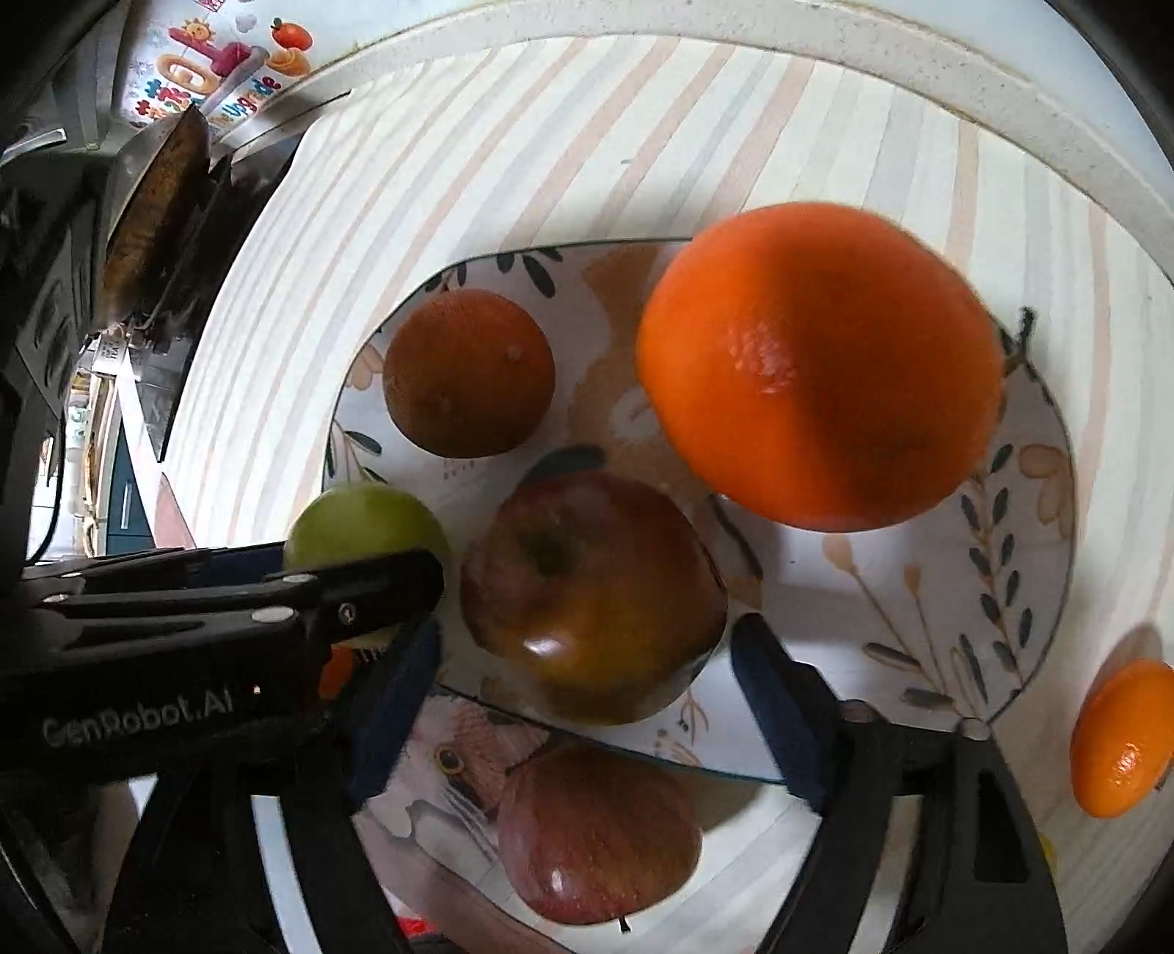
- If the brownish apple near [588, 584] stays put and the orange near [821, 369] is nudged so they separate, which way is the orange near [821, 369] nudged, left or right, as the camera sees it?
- Right.
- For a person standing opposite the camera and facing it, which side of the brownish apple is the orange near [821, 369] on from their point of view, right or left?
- Left.
